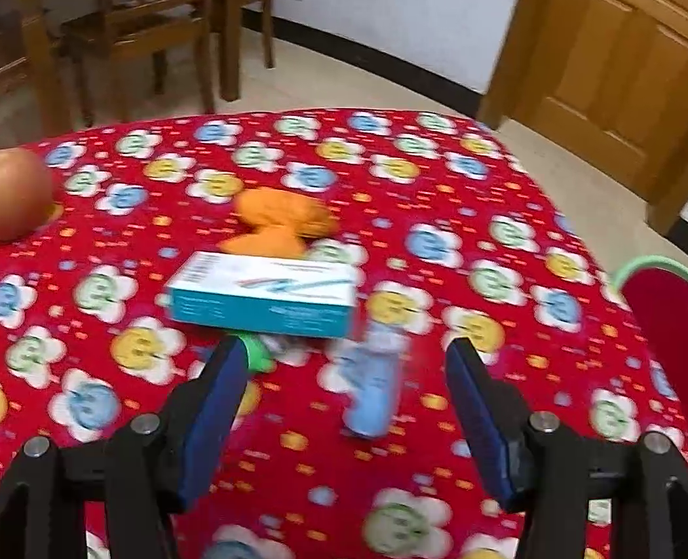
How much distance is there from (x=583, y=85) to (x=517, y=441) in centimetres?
182.8

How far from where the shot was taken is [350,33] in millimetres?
1687

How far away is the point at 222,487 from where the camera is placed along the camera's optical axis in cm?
16.1

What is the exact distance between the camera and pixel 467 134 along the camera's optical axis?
38.4cm

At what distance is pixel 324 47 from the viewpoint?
1808 millimetres

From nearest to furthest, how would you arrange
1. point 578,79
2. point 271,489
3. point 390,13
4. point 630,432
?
point 271,489 → point 630,432 → point 578,79 → point 390,13

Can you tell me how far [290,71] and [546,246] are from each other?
1.707 meters

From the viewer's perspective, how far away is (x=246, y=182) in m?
0.291

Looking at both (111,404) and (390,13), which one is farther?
(390,13)

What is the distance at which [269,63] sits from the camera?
165.0cm

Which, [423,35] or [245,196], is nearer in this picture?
[245,196]

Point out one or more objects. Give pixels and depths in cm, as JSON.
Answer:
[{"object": "red smiley tablecloth", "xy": [94, 397], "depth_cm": 17.4}, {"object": "apple", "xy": [7, 194], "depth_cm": 20.0}, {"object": "white-and-teal box", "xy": [265, 292], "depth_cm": 18.6}]

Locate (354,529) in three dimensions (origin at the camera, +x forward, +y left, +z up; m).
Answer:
(0.155, -0.004, -0.112)

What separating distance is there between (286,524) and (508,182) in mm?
324

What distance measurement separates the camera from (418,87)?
5.448ft

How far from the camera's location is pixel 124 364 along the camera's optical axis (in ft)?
0.617

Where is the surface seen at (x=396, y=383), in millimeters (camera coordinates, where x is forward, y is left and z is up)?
(205, -27, -55)

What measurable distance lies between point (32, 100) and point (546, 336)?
7.045ft
